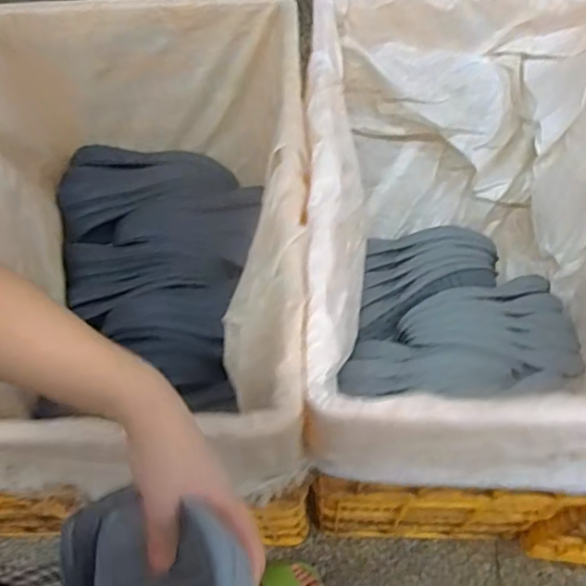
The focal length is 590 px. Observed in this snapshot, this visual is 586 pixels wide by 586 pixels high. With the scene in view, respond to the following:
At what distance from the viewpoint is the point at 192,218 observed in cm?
107.7

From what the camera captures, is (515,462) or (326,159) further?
(326,159)

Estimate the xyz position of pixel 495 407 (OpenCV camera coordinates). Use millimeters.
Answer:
(203, 116, 576)

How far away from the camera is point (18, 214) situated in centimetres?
91.9

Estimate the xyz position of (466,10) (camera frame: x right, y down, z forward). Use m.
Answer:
(0.251, -0.398, 0.932)

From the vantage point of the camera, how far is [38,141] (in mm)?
1050

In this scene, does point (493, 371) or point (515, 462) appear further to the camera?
point (493, 371)

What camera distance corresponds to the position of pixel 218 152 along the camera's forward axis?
1.162 m

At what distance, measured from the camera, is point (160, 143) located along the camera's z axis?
1157mm

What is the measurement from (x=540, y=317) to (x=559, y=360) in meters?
0.082

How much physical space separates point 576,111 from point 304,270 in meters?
0.551

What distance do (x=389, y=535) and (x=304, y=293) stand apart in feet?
2.649

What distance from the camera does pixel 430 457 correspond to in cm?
65.3

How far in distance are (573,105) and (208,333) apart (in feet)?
2.140

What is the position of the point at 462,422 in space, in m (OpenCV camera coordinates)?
(0.170, 0.131, 0.576)

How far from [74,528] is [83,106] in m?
0.840

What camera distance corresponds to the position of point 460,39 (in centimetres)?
95.4

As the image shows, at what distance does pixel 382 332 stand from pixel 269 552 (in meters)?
0.585

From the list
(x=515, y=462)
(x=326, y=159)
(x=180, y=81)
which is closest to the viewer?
(x=515, y=462)

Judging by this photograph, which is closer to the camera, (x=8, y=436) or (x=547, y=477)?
(x=8, y=436)

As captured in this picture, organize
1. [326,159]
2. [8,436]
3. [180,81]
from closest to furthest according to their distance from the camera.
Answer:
[8,436] → [326,159] → [180,81]

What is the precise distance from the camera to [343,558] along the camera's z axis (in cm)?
122.1

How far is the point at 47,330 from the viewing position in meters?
0.384
